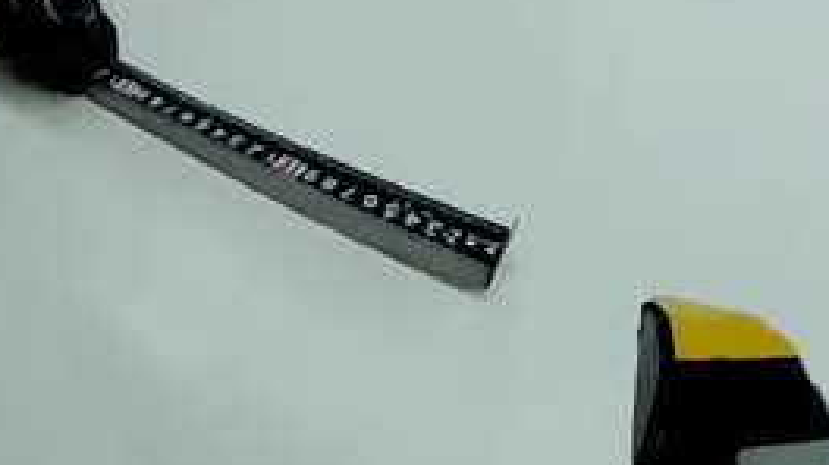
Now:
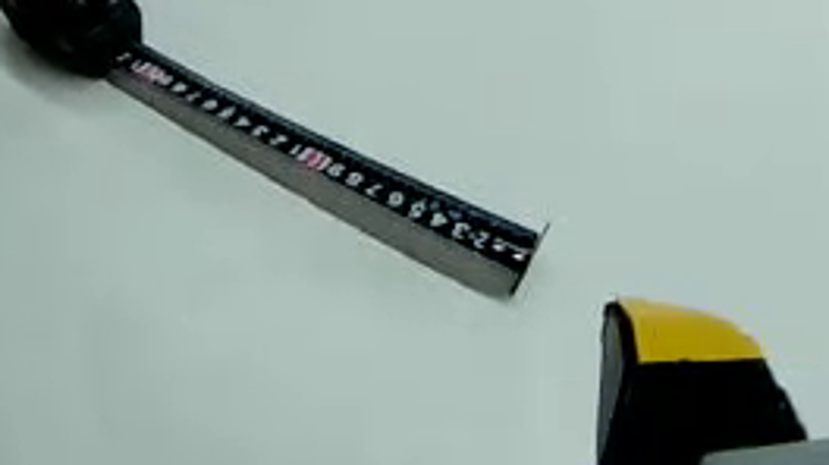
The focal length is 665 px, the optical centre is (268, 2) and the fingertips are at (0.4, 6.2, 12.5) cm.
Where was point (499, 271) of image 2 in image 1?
[473, 267]
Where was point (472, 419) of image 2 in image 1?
[453, 411]
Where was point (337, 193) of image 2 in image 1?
[313, 197]
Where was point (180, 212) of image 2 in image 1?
[161, 221]
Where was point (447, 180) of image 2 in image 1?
[418, 181]
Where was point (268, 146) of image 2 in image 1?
[244, 154]
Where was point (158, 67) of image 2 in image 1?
[135, 82]
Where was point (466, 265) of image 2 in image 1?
[440, 262]
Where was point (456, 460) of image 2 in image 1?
[439, 451]
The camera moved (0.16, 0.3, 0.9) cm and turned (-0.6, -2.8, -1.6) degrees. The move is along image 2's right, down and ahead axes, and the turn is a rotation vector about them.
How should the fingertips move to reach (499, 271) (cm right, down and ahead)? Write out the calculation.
Same point in image 1: (473, 267)
Lens distortion: too large to triangulate
Depth by eye ≈ 22.4 cm
Right of the camera ≈ 8.7 cm
Down from the camera ≈ 10.1 cm
Offset = (right, down, depth) − fingertips = (8.7, 10.1, 22.4) − (0.4, 6.2, 12.5) = (8.3, 3.9, 9.9) cm
Between the fingers? no
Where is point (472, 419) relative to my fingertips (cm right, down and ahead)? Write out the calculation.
Same point in image 1: (453, 411)
Lens distortion: too large to triangulate
Depth by eye ≈ 18.9 cm
Right of the camera ≈ 7.0 cm
Down from the camera ≈ 14.4 cm
Offset = (right, down, depth) − fingertips = (7.0, 14.4, 18.9) − (0.4, 6.2, 12.5) = (6.6, 8.2, 6.4) cm
Between the fingers? no
